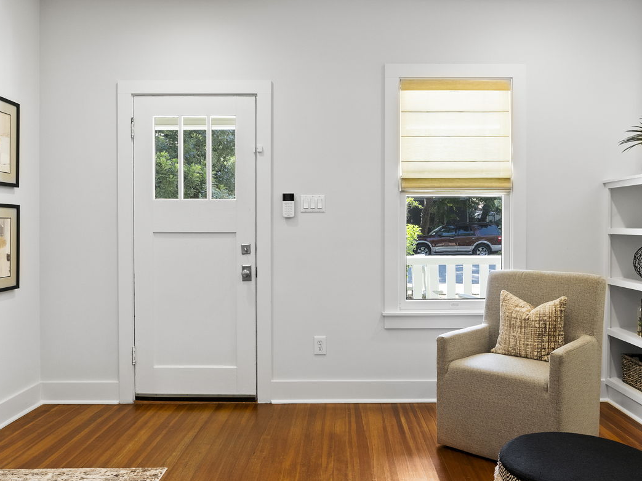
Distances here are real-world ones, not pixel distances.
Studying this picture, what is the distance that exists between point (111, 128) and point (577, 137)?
305 centimetres

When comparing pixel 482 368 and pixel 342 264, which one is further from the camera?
pixel 342 264

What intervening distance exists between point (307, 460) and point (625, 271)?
7.82 feet

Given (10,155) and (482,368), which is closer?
(482,368)

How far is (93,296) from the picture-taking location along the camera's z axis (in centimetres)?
412

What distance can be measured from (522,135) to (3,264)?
10.7 feet

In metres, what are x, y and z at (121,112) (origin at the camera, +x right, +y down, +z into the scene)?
(-1.29, -0.84, 4.05)

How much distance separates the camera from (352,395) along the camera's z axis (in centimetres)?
403

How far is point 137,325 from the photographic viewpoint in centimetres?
410

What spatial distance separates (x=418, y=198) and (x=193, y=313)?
1665 mm

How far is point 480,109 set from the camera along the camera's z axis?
13.0 feet

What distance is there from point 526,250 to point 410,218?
0.78 metres

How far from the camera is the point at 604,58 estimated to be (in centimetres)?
389

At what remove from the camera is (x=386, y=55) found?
3956 millimetres

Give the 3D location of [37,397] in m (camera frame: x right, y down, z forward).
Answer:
(-1.83, 1.01, 4.12)

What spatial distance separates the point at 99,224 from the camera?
13.4 feet

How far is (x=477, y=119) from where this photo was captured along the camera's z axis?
396cm

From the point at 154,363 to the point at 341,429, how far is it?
4.51ft

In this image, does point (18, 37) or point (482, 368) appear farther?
point (18, 37)

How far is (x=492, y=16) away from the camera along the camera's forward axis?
392 centimetres

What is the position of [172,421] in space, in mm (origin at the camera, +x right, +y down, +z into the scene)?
(-864, 1063, 3697)
